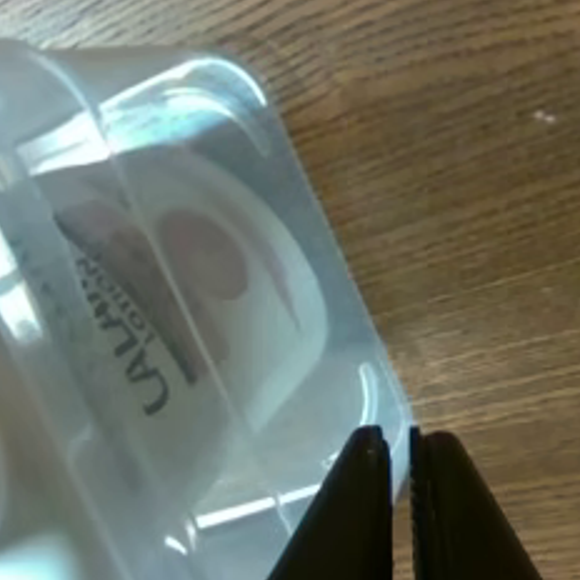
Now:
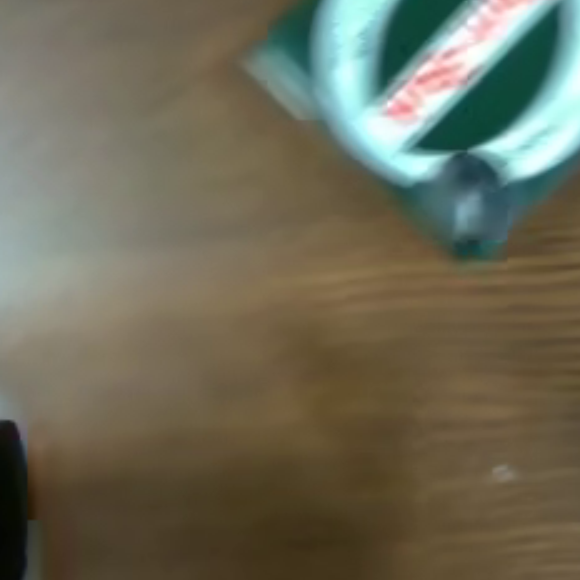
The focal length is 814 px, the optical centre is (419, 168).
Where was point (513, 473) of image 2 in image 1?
[552, 117]
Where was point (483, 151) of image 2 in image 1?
out of view
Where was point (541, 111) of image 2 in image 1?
out of view
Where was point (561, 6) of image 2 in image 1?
out of view
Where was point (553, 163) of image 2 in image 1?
out of view
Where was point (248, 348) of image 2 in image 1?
[267, 58]
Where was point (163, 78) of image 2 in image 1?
out of view
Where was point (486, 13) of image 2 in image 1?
out of view
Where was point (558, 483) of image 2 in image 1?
out of view
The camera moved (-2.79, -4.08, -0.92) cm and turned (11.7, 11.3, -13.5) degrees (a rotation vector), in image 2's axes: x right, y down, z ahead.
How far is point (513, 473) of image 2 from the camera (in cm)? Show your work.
Match in image 1: (552, 117)
Lens distortion: small
Corrected for the turn = (552, 117) rotated by (-11.7, -11.3, 13.5) degrees = (380, 296)
Parallax in y = 296 - 473 = -177 px
Pixels from centre = 296 - 168 = 128 px
Depth = (focal length × move down - pixels from centre × move ahead) / parallax = (814 × (-4.08) - 128 × (-0.92)) / (-177) = (-3321.12 - (-117.76)) / (-177) = -3203.36 / (-177) = 18.1 cm
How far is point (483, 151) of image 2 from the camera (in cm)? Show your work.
Match in image 1: out of view, so can't triangulate
Depth by eye ≈ 15.6 cm
